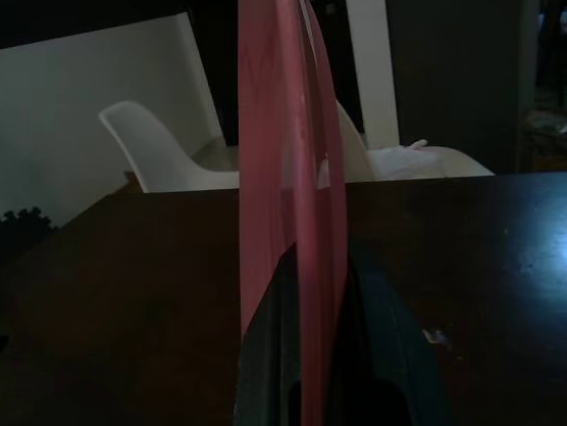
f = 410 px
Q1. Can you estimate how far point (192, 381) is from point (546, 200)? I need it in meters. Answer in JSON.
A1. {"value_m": 0.392}

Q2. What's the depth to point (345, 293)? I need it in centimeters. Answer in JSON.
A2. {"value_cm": 8.6}

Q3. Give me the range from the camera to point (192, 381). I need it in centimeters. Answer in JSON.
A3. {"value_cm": 33.4}

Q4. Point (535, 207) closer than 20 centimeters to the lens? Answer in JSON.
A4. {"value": false}

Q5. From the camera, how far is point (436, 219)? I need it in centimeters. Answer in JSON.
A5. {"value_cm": 45.7}

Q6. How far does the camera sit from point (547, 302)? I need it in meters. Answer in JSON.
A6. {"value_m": 0.327}

